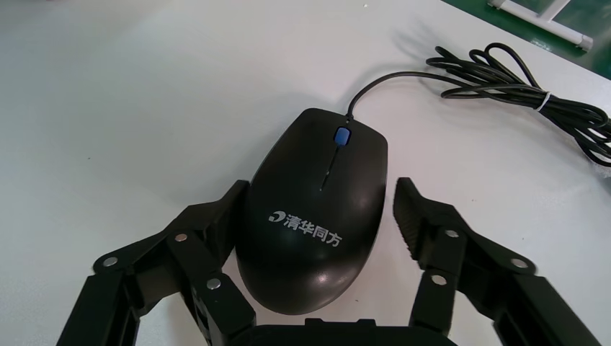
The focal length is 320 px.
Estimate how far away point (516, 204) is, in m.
0.20
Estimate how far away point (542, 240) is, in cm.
19.1
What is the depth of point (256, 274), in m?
0.13
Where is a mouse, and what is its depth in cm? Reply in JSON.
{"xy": [317, 190], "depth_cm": 13.6}
